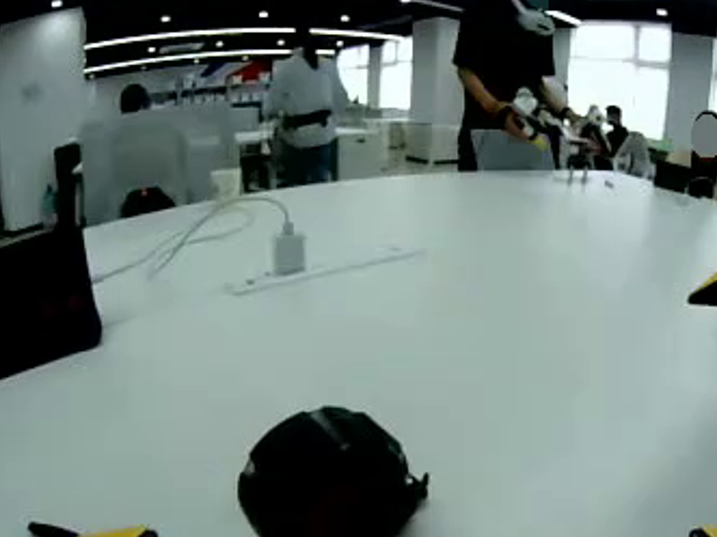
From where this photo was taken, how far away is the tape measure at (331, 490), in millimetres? Around 189 millimetres.
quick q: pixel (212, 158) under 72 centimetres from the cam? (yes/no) No.
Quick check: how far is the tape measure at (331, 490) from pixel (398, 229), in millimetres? About 682 millimetres, straight-line.
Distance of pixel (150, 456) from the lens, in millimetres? 307 millimetres from the camera.
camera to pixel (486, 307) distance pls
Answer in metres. The camera is 0.527 metres from pixel (486, 307).
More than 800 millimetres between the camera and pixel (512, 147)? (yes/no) Yes.
